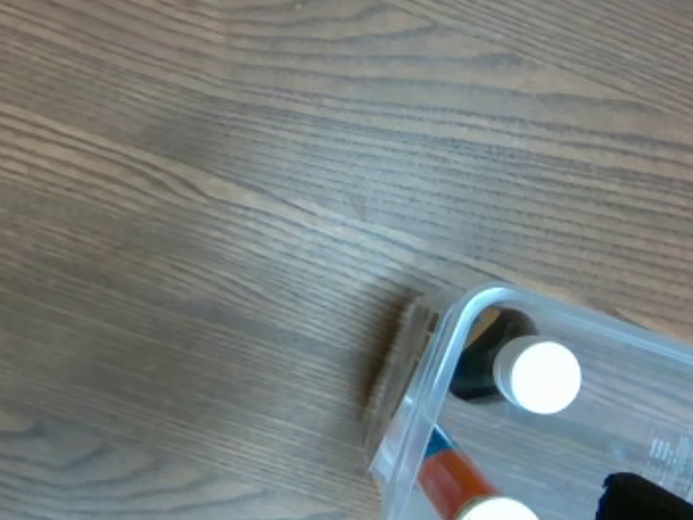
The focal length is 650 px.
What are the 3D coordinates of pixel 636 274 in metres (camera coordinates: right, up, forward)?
(0.171, -0.009, 0.401)

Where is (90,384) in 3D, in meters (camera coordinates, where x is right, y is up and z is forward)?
(-0.142, -0.069, 0.344)

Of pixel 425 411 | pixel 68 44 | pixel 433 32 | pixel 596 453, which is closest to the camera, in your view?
pixel 425 411

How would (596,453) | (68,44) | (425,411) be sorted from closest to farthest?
(425,411), (68,44), (596,453)

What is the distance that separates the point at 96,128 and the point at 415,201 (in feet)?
0.599

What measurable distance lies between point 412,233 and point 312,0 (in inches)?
5.57

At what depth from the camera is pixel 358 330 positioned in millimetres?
371

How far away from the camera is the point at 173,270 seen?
35.1 cm

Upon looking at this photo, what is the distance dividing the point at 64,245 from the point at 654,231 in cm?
34.2

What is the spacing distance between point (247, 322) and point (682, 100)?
289 mm

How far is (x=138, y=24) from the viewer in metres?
0.343

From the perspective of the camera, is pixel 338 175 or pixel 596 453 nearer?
pixel 338 175

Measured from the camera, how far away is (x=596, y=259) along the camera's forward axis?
396mm

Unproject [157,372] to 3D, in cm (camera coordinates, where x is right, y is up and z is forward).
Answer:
(-10.5, -6.3, 35.1)

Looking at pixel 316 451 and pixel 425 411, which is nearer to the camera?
pixel 425 411

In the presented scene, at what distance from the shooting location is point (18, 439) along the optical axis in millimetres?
338

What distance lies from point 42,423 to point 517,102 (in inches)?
12.77

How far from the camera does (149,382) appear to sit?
35.0 centimetres

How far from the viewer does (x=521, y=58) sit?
0.384 m

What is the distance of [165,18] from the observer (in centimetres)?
34.6

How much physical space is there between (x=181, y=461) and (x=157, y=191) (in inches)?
5.98

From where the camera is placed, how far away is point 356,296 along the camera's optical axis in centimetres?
37.0

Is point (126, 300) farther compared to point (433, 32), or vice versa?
point (433, 32)
